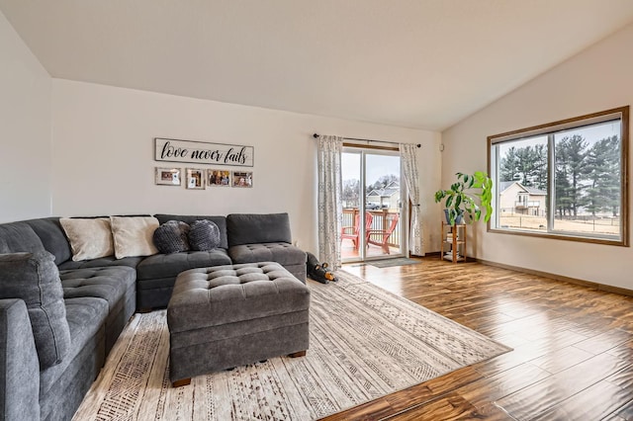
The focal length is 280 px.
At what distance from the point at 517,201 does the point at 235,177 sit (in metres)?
4.17

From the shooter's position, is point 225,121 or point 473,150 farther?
point 473,150

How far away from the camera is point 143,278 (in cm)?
241

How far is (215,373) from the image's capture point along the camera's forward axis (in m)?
1.61

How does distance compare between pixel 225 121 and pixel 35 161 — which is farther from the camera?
pixel 225 121

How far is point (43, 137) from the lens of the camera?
2787 mm

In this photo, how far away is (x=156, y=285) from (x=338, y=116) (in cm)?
329

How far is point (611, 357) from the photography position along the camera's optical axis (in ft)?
5.89

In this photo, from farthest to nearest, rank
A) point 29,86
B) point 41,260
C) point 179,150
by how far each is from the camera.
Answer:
point 179,150, point 29,86, point 41,260

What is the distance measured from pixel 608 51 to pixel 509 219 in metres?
2.29

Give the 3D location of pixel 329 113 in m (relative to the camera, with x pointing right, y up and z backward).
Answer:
(0.20, 1.46, -4.14)

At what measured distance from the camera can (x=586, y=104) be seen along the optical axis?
10.9 ft

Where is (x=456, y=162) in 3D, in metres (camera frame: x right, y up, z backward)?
(2.50, 0.86, -4.93)

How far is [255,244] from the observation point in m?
3.34

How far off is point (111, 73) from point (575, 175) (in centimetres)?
562

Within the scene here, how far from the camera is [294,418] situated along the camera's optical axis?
129 centimetres

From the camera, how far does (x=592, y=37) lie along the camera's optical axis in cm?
315

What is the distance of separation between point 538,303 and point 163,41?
444 cm

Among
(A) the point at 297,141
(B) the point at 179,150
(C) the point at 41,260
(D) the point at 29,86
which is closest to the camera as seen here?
(C) the point at 41,260

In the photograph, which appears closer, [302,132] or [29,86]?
[29,86]

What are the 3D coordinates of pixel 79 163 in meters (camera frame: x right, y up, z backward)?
(-2.65, 0.52, -3.09)

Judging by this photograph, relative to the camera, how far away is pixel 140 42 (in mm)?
2611

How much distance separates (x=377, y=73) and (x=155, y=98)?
8.89 feet
